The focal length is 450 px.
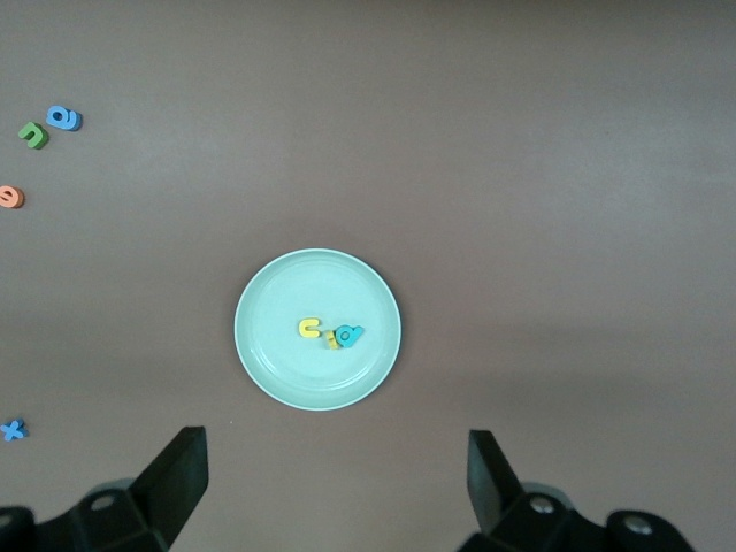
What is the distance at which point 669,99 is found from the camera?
51.8 cm

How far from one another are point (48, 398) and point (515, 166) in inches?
25.85

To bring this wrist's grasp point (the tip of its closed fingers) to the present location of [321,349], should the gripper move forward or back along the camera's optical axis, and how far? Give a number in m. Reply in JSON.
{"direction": "forward", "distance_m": 0.389}

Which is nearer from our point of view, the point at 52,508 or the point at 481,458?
the point at 481,458

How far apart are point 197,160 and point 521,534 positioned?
532 mm

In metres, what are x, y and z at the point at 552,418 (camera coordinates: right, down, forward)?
(0.233, 0.180, 0.568)

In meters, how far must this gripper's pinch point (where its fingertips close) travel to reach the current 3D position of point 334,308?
0.385

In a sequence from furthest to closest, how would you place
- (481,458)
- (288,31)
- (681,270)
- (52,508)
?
(52,508), (681,270), (288,31), (481,458)

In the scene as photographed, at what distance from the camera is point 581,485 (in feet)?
1.898

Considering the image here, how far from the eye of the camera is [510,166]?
52.8 centimetres

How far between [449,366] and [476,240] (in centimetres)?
16.0

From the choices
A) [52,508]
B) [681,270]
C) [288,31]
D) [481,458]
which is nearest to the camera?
[481,458]

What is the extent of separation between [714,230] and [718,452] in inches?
11.36

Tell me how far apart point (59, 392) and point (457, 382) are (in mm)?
511

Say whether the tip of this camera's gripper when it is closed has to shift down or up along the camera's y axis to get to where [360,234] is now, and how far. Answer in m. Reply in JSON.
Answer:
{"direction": "up", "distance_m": 0.113}

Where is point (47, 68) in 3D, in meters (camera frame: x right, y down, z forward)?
(-0.377, -0.244, 0.515)

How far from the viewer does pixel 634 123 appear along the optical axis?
1.711ft

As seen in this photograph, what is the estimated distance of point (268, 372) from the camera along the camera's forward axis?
0.551m

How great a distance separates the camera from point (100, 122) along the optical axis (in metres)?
0.522

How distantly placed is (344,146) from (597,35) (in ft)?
1.048

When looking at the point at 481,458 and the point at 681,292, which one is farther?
the point at 681,292

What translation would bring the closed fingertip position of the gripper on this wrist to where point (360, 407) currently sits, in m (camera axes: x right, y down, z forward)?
(-0.003, 0.106, 0.404)

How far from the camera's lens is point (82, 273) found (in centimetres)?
54.7

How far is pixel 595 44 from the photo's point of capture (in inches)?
20.10

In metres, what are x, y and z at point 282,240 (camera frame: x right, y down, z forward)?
(-0.108, -0.045, 0.540)

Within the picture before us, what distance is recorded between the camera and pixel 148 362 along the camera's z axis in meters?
0.562

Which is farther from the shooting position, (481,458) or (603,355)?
(603,355)
